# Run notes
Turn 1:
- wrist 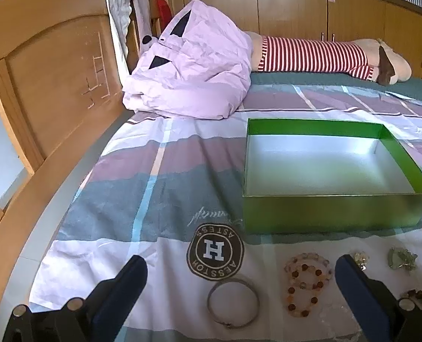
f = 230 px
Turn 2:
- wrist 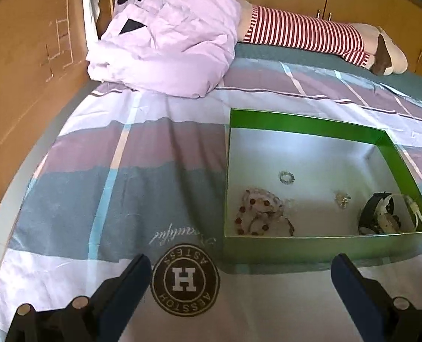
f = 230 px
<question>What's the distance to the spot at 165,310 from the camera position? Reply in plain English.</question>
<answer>That's 8.2 inches.</answer>
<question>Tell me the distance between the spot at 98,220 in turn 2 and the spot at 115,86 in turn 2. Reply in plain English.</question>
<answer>About 16.4 inches, straight-line.</answer>
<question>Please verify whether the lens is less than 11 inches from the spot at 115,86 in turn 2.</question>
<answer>Nope.</answer>
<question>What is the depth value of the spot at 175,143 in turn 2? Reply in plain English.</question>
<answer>It's roughly 15.4 inches from the lens.</answer>
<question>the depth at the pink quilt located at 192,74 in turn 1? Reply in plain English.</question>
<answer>I'd say 24.6 inches.</answer>
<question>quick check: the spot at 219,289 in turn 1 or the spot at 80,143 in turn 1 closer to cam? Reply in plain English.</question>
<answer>The spot at 219,289 in turn 1, by the look of it.</answer>
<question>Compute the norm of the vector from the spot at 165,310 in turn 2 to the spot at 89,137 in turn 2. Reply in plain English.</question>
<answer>Around 14.1 inches, point to point.</answer>
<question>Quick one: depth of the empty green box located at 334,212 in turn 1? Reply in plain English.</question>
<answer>It's 9.7 inches away.</answer>
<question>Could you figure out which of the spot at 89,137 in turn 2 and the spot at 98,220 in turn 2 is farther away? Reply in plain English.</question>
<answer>The spot at 89,137 in turn 2, I'd say.</answer>
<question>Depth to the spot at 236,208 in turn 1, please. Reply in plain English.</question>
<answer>That's 13.2 inches.</answer>
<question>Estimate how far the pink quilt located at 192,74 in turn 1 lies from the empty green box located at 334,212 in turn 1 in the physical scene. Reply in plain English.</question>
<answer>About 21.4 inches apart.</answer>
